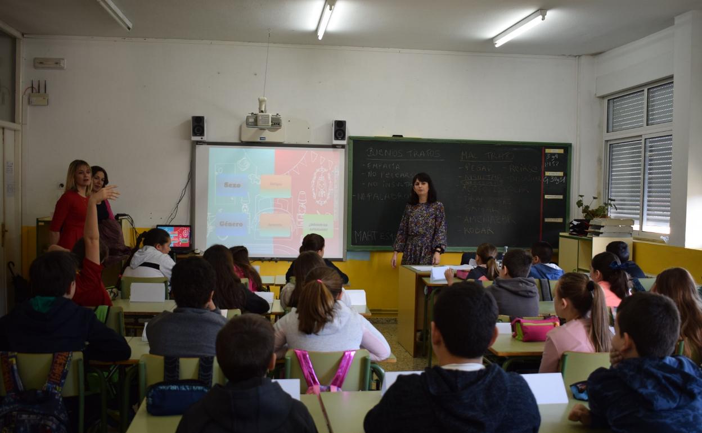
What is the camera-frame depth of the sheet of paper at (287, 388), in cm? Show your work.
Opposite edges: (272, 381), (300, 381)
Actual size parallel to the image plane ≈ 8.9 cm
Size in the image = 300 - 272 = 28 px
Focal length ≈ 560 px
Depth = focal length × actual size / size in the image = 560 × 8.9 / 28 = 178.0 cm
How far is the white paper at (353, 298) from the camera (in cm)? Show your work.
Opposite edges: (343, 297), (366, 297)
Actual size parallel to the image plane ≈ 15.4 cm
Size in the image = 366 - 343 = 23 px
Depth = focal length × actual size / size in the image = 560 × 15.4 / 23 = 375.0 cm
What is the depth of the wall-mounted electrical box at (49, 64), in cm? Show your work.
Opposite edges: (33, 63), (64, 63)
Actual size parallel to the image plane ≈ 34.1 cm
Size in the image = 64 - 33 = 31 px
Depth = focal length × actual size / size in the image = 560 × 34.1 / 31 = 616.0 cm
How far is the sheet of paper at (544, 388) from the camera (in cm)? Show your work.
Opposite edges: (520, 374), (568, 402)
Actual size parallel to the image plane ≈ 19.3 cm
Size in the image = √((568 - 520)² + (402 - 374)²) = 56 px
Depth = focal length × actual size / size in the image = 560 × 19.3 / 56 = 193.0 cm
